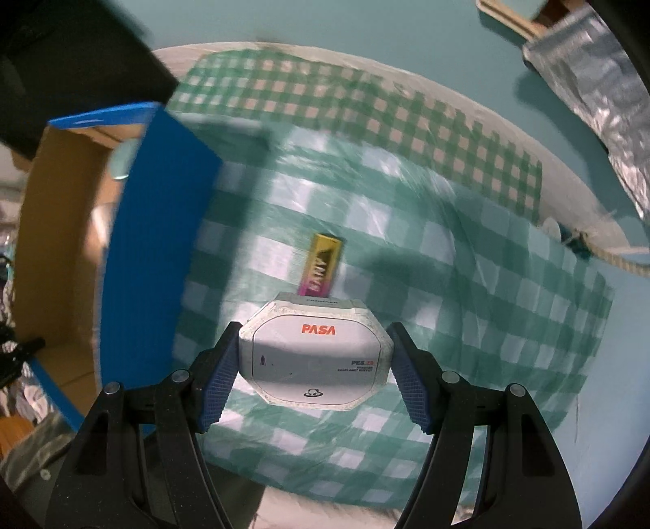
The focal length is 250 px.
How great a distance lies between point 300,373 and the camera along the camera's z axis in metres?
0.10

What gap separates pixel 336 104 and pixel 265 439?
66.4 centimetres

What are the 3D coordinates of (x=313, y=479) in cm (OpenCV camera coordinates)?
(-0.2, 25.1, 21.2)

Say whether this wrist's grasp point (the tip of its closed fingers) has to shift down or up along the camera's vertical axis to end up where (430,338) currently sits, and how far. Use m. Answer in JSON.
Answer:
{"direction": "down", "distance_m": 0.031}

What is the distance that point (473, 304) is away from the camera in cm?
20.0

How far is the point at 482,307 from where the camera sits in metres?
0.20

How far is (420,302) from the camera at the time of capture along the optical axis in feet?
0.67

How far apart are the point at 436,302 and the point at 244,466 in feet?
0.93

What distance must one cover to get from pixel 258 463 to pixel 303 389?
0.22 meters

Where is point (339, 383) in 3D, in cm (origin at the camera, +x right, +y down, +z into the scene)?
(1.0, 5.2, 9.9)

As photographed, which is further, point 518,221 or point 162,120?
point 518,221

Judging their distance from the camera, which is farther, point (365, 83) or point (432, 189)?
point (365, 83)

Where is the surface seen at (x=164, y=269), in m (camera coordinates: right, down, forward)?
(-0.125, 0.005, 0.183)

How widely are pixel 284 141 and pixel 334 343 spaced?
18.8 cm

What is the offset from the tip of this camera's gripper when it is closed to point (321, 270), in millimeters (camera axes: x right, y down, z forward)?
(4, -31, 73)

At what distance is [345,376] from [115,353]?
0.16 metres

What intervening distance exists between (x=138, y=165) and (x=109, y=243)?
0.165 feet

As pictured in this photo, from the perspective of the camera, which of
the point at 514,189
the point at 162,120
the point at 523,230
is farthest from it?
the point at 514,189

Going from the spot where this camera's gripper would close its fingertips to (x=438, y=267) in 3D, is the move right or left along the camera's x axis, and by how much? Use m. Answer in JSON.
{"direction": "right", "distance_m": 0.108}

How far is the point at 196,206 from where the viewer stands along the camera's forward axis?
20.4cm

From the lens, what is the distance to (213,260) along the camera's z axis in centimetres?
22.0

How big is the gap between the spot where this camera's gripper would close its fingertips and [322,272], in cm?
7.9

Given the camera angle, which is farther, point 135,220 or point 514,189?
point 514,189

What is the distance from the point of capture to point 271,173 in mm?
215

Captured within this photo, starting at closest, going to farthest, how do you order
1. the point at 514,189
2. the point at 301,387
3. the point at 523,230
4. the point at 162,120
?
the point at 301,387 < the point at 162,120 < the point at 523,230 < the point at 514,189

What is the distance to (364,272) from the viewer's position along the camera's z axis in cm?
20.9

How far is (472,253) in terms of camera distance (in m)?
0.20
